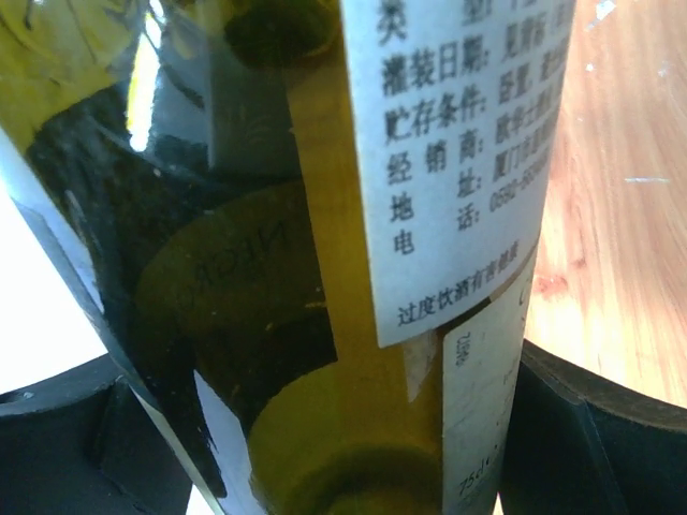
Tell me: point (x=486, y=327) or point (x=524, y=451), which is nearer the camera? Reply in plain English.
Of the two, point (x=486, y=327) and point (x=524, y=451), the one nearest the camera is point (x=486, y=327).
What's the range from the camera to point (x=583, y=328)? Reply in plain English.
Relative to the camera, point (x=583, y=328) sits at a depth of 11.8 inches.
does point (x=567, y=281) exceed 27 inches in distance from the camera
no
